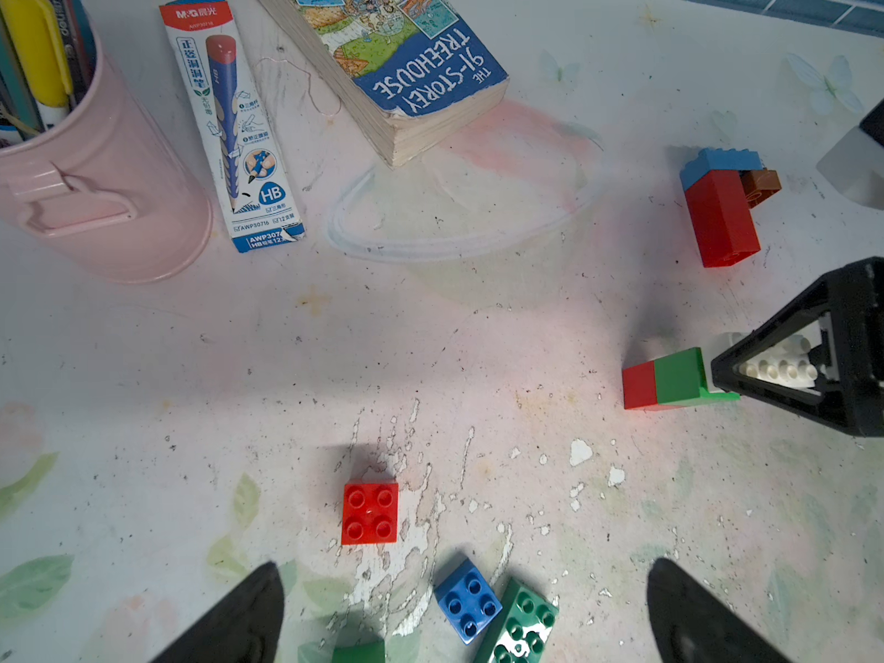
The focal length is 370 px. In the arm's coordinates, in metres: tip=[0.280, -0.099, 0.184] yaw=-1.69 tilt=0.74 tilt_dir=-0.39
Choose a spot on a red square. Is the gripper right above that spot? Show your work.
Red square: pixel (372, 500)
Where the gripper would land: (405, 491)
Error right in the image ≈ -0.022 m
Error up in the image ≈ -0.001 m
Image right, in the arm's axes = (cos(yaw), sin(yaw)) = (cos(-1.69), sin(-1.69)) = (-0.119, -0.993)
Image up, in the arm's axes = (-sin(yaw), cos(yaw)) = (0.993, -0.119)
Move = error right × image right + error up × image up = -0.022 × (-0.119, -0.993) + (-0.001) × (0.993, -0.119) = (0.002, 0.022) m
Goal = tip + move = (0.280, -0.099) + (0.002, 0.022) = (0.282, -0.077) m
Distance to move = √(0.002² + 0.022²) = 0.022 m
Lined up (within 0.02 m)? 0.022 ≥ 0.02, so no
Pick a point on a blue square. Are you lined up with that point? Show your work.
Blue square: pixel (471, 606)
Where the gripper would land: (405, 491)
Error right in the image ≈ 0.044 m
Error up in the image ≈ -0.065 m
Image right, in the arm's axes = (cos(yaw), sin(yaw)) = (cos(-1.69), sin(-1.69)) = (-0.119, -0.993)
Image up, in the arm's axes = (-sin(yaw), cos(yaw)) = (0.993, -0.119)
Move = error right × image right + error up × image up = 0.044 × (-0.119, -0.993) + (-0.065) × (0.993, -0.119) = (-0.070, -0.036) m
Goal = tip + move = (0.280, -0.099) + (-0.070, -0.036) = (0.210, -0.135) m
Distance to move = √((-0.070)² + (-0.036)²) = 0.079 m
Lined up (within 0.02 m)? 0.079 ≥ 0.02, so no
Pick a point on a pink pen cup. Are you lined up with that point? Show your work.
Pink pen cup: pixel (95, 185)
Where the gripper would land: (405, 491)
Error right in the image ≈ -0.158 m
Error up in the image ≈ 0.142 m
Image right, in the arm's axes = (cos(yaw), sin(yaw)) = (cos(-1.69), sin(-1.69)) = (-0.119, -0.993)
Image up, in the arm's axes = (-sin(yaw), cos(yaw)) = (0.993, -0.119)
Move = error right × image right + error up × image up = -0.158 × (-0.119, -0.993) + 0.142 × (0.993, -0.119) = (0.160, 0.140) m
Goal = tip + move = (0.280, -0.099) + (0.160, 0.140) = (0.440, 0.041) m
Distance to move = √(0.160² + 0.140²) = 0.213 m
Lined up (within 0.02 m)? 0.213 ≥ 0.02, so no
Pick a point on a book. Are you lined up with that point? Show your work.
Book: pixel (416, 77)
Where the gripper would land: (405, 491)
Error right in the image ≈ -0.005 m (measured in the arm's xy plane; from this camera angle, the point appears right of the landing spot)
Error up in the image ≈ 0.294 m
Image right, in the arm's axes = (cos(yaw), sin(yaw)) = (cos(-1.69), sin(-1.69)) = (-0.119, -0.993)
Image up, in the arm's axes = (-sin(yaw), cos(yaw)) = (0.993, -0.119)
Move = error right × image right + error up × image up = -0.005 × (-0.119, -0.993) + 0.294 × (0.993, -0.119) = (0.293, -0.030) m
Goal = tip + move = (0.280, -0.099) + (0.293, -0.030) = (0.573, -0.129) m
Distance to move = √(0.293² + (-0.030)²) = 0.295 m
Lined up (within 0.02 m)? 0.295 ≥ 0.02, so no
